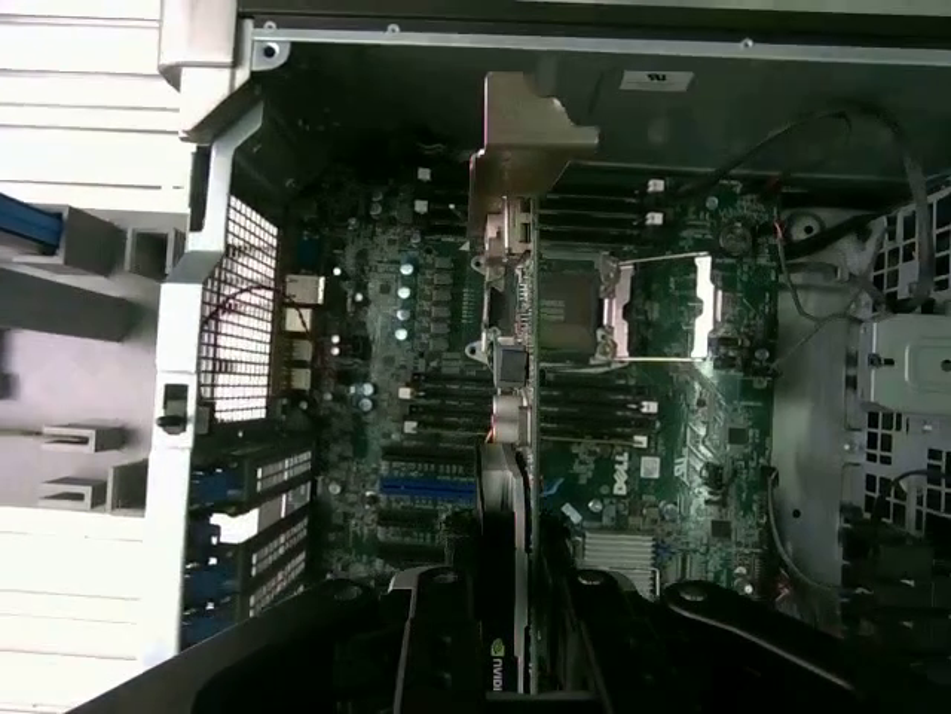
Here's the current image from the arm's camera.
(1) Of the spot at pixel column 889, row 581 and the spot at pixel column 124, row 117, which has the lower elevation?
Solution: spot at pixel column 124, row 117
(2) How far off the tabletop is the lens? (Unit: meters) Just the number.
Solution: 0.386
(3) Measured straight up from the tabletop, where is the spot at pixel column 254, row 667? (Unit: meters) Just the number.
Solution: 0.305
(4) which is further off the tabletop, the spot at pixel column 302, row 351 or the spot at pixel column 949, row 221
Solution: spot at pixel column 949, row 221
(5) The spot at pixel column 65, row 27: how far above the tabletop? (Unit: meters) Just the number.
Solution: 0.000
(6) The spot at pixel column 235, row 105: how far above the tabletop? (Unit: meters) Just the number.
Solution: 0.156
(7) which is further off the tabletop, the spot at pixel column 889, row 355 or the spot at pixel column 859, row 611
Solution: spot at pixel column 889, row 355
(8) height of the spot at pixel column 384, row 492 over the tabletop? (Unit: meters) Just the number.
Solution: 0.023
